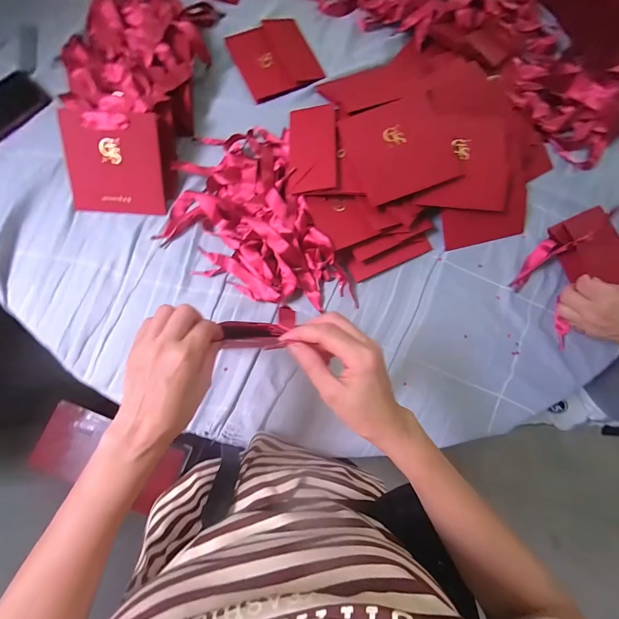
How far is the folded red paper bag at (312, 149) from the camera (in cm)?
45.0
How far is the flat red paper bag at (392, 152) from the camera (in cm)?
44.8
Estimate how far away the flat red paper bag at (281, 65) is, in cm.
54.8
